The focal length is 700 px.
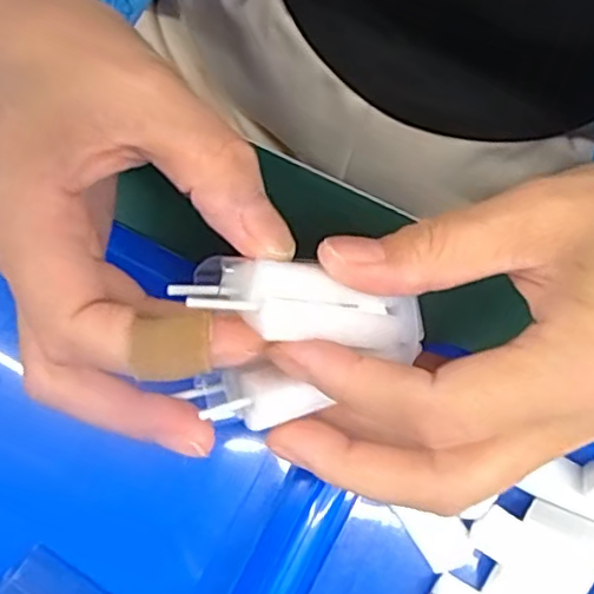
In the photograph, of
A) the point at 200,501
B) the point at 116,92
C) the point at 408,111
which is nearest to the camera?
the point at 116,92

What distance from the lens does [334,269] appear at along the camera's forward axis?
0.628 ft

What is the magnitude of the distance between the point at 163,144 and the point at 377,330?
0.079 meters

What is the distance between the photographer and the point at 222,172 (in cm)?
18.7

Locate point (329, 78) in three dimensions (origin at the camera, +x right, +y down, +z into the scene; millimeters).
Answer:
(17, -110, 363)

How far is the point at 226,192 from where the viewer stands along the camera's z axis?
189 millimetres

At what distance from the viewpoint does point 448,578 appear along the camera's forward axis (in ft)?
0.886

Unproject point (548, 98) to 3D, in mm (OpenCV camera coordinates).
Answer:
(102, -79, 288)

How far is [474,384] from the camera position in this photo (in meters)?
0.165

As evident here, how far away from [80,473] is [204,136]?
0.543 ft

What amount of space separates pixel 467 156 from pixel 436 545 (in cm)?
19.8

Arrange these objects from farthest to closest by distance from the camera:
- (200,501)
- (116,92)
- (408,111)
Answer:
(408,111)
(200,501)
(116,92)

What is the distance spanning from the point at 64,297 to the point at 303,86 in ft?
0.791

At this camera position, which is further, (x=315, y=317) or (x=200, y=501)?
(x=200, y=501)

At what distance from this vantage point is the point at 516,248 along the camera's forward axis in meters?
0.189

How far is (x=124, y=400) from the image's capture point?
0.202 metres

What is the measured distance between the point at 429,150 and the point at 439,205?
0.039 meters

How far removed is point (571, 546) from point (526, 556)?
0.057 ft

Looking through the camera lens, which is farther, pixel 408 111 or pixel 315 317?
pixel 408 111

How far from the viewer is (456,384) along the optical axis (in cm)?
16.6

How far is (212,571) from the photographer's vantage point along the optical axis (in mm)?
280

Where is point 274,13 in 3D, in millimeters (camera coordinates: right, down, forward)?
(-12, -144, 370)
